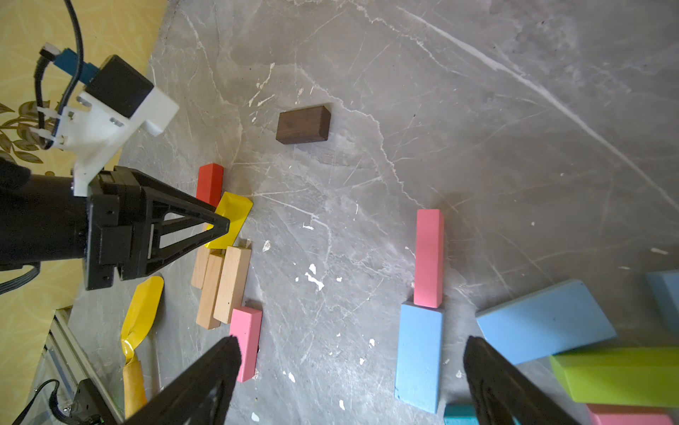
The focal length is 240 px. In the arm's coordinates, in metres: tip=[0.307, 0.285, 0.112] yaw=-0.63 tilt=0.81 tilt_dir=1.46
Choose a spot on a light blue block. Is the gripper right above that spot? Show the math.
Light blue block: at (418, 352)
Spot straight below the gripper: (404, 315)
Gap right in the image ≈ 0.008 m
Gap up in the image ≈ -0.021 m
Image right, in the arm's axes = (cos(yaw), sin(yaw)) = (cos(-0.63), sin(-0.63)) = (0.808, -0.589)
Image up, in the arm's axes = (-sin(yaw), cos(yaw)) = (0.589, 0.808)
Move = gap right × image right + gap up × image up = 0.008 × (0.808, -0.589) + (-0.021) × (0.589, 0.808) = (-0.006, -0.022) m
New position = tip + move = (0.307, 0.285) + (-0.006, -0.022) = (0.301, 0.263) m
Length of the move = √((-0.006)² + (-0.022)²) = 0.023 m
Lined up (within 0.02 m)? 0.023 ≥ 0.02, so no
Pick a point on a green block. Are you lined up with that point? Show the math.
Green block: at (616, 375)
Spot straight below the gripper: (404, 315)
Gap right in the image ≈ 0.103 m
Gap up in the image ≈ -0.015 m
Image right, in the arm's axes = (cos(yaw), sin(yaw)) = (cos(-0.63), sin(-0.63)) = (0.808, -0.589)
Image up, in the arm's axes = (-sin(yaw), cos(yaw)) = (0.589, 0.808)
Move = gap right × image right + gap up × image up = 0.103 × (0.808, -0.589) + (-0.015) × (0.589, 0.808) = (0.074, -0.073) m
New position = tip + move = (0.307, 0.285) + (0.074, -0.073) = (0.381, 0.212) m
Length of the move = √(0.074² + (-0.073)²) = 0.104 m
Lined up (within 0.02 m)? 0.104 ≥ 0.02, so no
